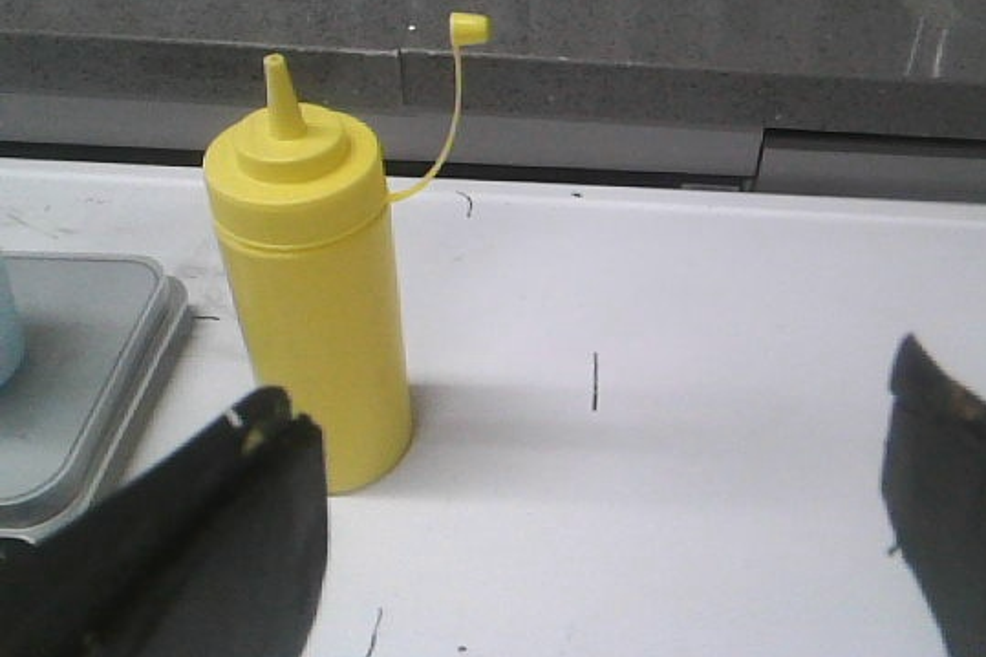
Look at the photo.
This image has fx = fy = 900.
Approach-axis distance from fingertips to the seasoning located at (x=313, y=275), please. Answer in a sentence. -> To be level with the seasoning located at (x=313, y=275), the gripper must still advance 19.0 centimeters.
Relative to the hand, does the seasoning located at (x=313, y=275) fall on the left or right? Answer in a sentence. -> To reach the seasoning located at (x=313, y=275), the hand has to go left.
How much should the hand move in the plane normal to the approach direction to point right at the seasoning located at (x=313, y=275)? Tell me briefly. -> Move 9.8 centimeters left and 6.6 centimeters down.
